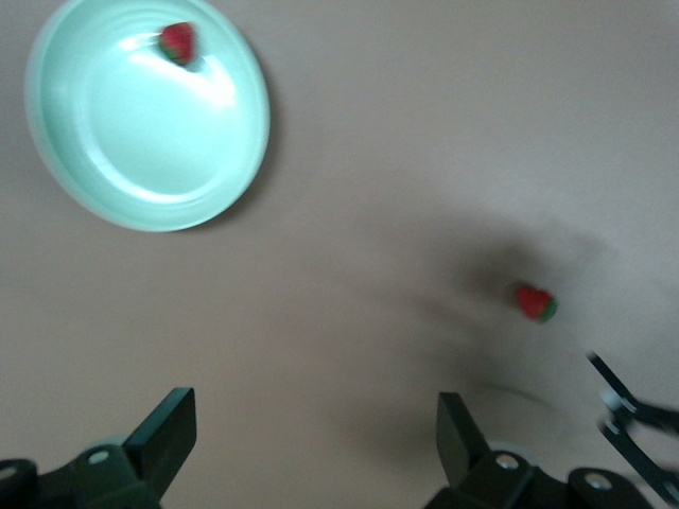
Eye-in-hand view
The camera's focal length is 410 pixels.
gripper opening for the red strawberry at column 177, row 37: 2.7 cm
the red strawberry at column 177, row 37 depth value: 32.8 cm
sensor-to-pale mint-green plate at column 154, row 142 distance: 36.9 cm
